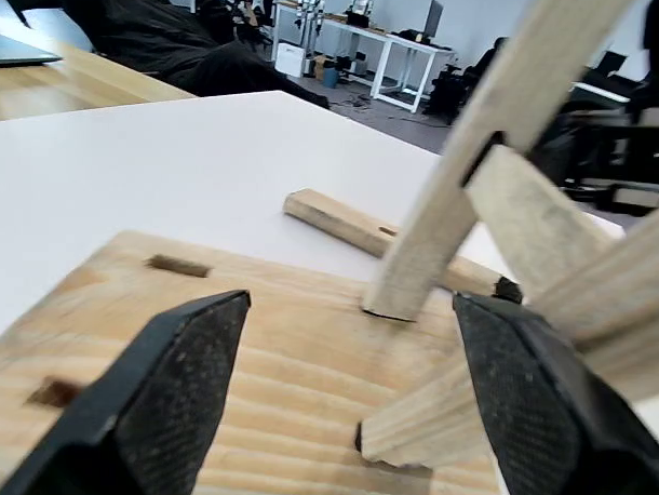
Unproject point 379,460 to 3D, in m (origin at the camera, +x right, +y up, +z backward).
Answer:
(0.021, -0.089, -0.131)

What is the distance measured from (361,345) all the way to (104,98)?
19.86 inches

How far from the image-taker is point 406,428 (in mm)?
114

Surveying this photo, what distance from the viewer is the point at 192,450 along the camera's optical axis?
66 mm

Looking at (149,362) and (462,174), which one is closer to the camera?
(149,362)

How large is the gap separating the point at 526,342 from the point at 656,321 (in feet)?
0.101

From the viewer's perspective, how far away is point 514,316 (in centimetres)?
6.8

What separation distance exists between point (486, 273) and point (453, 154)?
150 mm

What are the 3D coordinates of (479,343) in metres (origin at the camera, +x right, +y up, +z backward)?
(0.036, -0.023, -0.077)

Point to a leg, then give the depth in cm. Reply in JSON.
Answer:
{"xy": [473, 147], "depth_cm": 16.5}

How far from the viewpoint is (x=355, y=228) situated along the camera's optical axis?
0.966 feet

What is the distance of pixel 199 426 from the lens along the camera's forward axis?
6.9 centimetres

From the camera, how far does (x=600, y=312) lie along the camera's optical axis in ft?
0.234

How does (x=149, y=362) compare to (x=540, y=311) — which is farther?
(x=540, y=311)

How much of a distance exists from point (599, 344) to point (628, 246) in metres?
0.023

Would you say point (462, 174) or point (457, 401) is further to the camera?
point (462, 174)

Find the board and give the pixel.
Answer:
(291, 357)

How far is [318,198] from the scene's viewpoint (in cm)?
31.4

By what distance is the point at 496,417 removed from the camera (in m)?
0.069
